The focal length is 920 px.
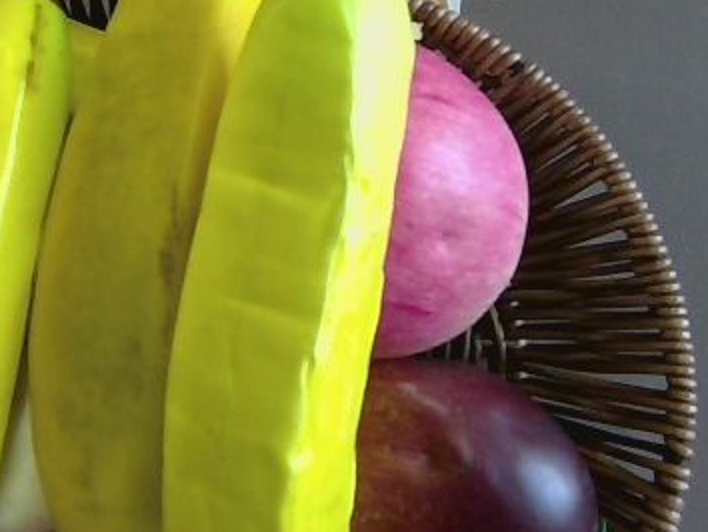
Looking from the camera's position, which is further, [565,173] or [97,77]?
[565,173]

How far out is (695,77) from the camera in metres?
0.292

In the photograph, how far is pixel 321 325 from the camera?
0.171m

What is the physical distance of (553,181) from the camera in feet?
0.855

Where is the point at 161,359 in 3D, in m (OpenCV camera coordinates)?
(-0.039, 0.019, 0.186)

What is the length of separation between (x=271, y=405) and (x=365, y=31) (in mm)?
72

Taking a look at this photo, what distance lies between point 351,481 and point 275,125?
7.6 centimetres

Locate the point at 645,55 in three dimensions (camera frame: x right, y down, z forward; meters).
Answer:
(0.090, -0.066, 0.292)

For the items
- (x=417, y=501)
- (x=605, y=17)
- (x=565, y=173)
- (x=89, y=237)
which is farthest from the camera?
(x=605, y=17)

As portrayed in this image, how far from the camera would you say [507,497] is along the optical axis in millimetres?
229

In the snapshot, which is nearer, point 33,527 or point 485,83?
point 33,527

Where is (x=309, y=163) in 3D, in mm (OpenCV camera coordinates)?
(-8, -19, 173)

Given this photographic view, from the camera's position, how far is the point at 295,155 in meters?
0.173

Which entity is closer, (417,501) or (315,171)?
(315,171)

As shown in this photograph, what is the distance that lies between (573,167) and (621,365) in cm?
5.5

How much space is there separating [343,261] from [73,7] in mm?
140

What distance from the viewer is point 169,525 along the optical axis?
7.32 inches

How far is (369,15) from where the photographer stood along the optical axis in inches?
6.88

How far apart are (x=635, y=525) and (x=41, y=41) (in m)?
0.191

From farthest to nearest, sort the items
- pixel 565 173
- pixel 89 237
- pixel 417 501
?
pixel 565 173, pixel 417 501, pixel 89 237

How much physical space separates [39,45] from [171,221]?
5.1 cm

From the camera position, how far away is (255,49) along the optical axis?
0.582 feet

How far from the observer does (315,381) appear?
173 millimetres
